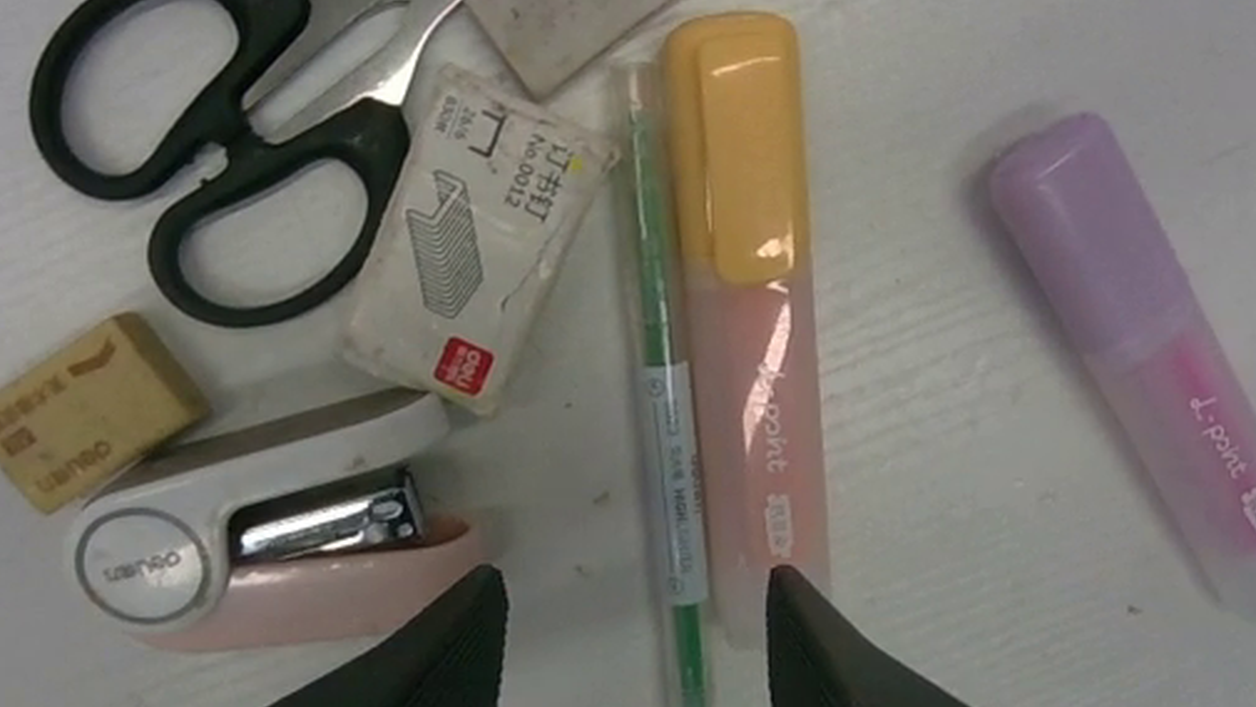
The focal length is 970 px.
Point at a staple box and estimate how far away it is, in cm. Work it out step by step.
Location: (463, 245)
Opposite edges: (402, 385), (534, 106)
Size in pixels = √((534 - 402)² + (385 - 106)²) = 309 px
True size ≈ 5.1 cm
Depth = focal length · true size / size in pixels = 970 · 5.1 / 309 = 16.0 cm
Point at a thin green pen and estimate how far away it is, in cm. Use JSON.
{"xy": [667, 444], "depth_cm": 18.8}
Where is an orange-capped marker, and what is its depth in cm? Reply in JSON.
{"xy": [742, 294], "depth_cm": 17.4}
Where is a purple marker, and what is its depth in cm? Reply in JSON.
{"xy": [1147, 357], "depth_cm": 18.8}
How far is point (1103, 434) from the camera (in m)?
0.205
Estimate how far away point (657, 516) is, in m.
0.195
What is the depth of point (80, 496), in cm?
17.1
